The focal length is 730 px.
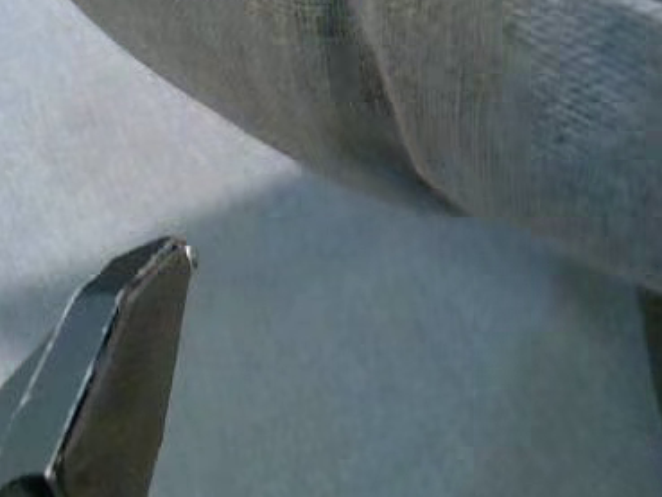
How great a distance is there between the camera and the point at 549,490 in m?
0.257

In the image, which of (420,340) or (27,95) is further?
(27,95)

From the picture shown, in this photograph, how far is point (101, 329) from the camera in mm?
83

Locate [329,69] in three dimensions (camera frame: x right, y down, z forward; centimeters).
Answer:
(0.0, -2.5, 10.0)

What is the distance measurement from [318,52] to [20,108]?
314 millimetres

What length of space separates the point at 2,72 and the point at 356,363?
24.8 centimetres

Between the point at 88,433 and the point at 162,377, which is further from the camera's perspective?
the point at 162,377

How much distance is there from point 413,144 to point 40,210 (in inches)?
10.85

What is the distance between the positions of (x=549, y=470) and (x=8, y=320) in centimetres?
21.8

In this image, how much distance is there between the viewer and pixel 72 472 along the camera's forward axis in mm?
73

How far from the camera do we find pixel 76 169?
0.346 meters

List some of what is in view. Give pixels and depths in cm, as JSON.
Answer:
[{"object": "seat", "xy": [2, 115], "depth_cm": 36.7}]

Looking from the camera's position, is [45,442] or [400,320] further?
[400,320]

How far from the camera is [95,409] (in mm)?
77

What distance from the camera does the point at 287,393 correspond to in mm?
283

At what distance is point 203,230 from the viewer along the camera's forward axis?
12.81 inches

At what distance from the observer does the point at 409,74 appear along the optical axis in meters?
0.087

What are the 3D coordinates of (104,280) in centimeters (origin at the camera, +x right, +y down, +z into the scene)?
(-2.8, 0.4, 9.2)
